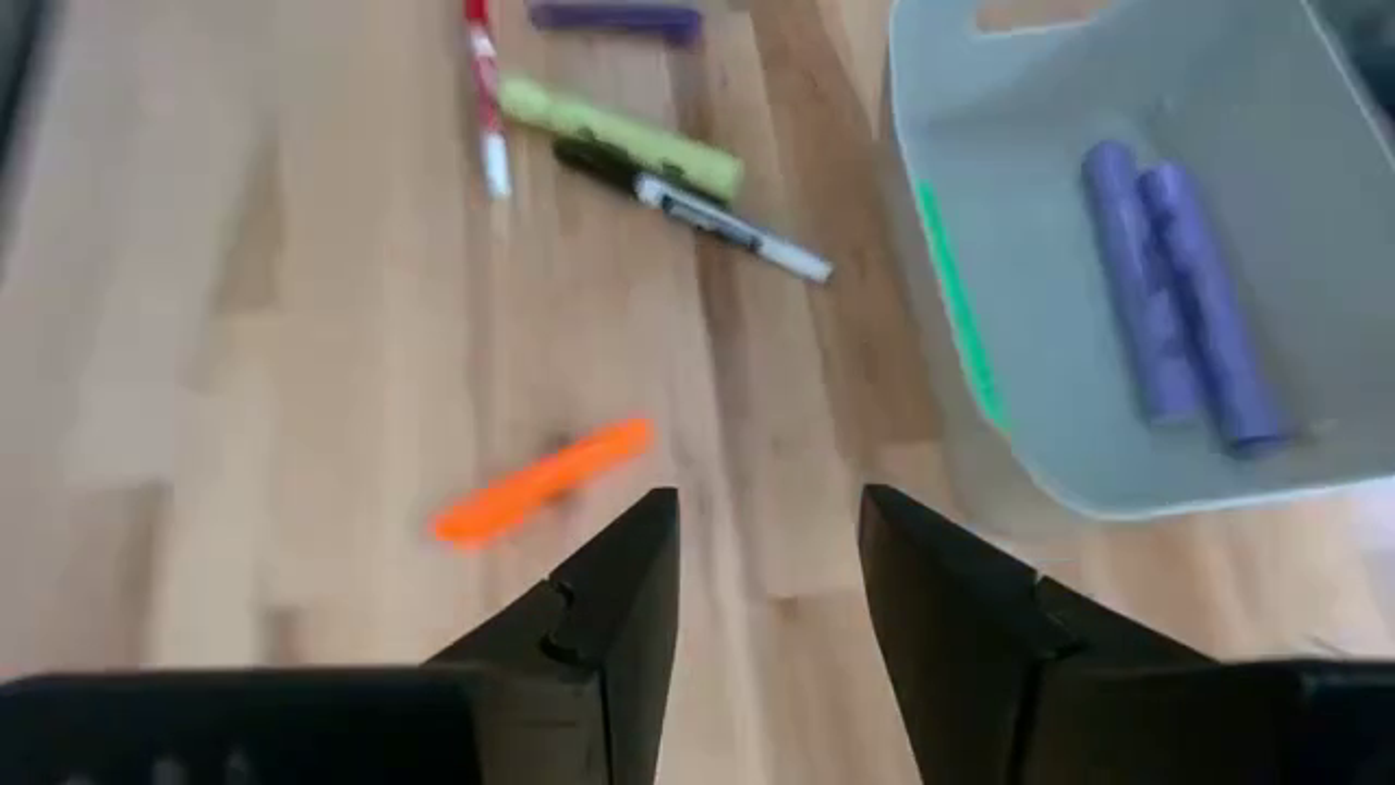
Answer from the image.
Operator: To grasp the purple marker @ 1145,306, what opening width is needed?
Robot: 2.1 cm.
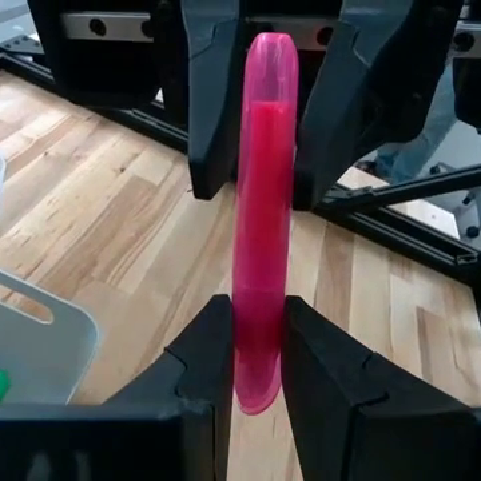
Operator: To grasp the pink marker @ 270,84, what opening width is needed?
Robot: 1.1 cm.
